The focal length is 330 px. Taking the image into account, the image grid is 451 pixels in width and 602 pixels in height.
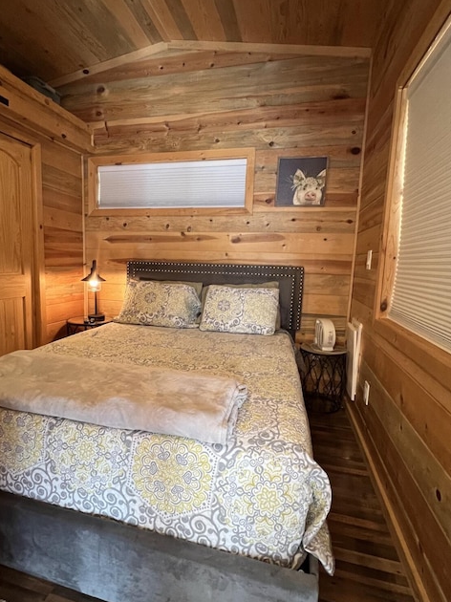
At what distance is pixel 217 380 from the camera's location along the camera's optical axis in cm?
128

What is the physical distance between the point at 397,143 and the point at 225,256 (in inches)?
61.3

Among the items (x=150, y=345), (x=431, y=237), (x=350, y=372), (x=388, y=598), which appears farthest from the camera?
(x=350, y=372)

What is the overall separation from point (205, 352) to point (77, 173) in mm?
2422

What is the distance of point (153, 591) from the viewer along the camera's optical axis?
0.97 m

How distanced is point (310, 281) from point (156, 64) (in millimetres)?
2401

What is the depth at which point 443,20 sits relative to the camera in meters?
1.35

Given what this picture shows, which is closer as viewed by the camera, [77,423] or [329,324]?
[77,423]

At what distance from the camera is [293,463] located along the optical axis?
37.4 inches

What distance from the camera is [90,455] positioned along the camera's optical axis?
1019 millimetres

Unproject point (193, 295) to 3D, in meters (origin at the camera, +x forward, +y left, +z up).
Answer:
(2.73, 0.28, 0.04)

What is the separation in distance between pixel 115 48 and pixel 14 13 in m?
0.82

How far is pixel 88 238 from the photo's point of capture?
10.8 feet

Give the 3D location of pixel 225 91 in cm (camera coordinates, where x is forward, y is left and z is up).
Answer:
(289, 1, 183)

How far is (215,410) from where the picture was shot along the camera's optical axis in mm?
1032

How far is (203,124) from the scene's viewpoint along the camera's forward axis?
9.72ft

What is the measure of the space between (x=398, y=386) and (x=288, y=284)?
1.43m

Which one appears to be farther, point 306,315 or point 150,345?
point 306,315

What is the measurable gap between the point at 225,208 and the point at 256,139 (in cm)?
63

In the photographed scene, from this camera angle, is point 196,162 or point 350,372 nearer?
point 350,372

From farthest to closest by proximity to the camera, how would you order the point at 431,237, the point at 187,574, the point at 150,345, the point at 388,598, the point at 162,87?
the point at 162,87, the point at 150,345, the point at 431,237, the point at 388,598, the point at 187,574

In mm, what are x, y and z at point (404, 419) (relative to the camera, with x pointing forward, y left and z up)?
(1511, -781, -523)

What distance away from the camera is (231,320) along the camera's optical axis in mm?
2513
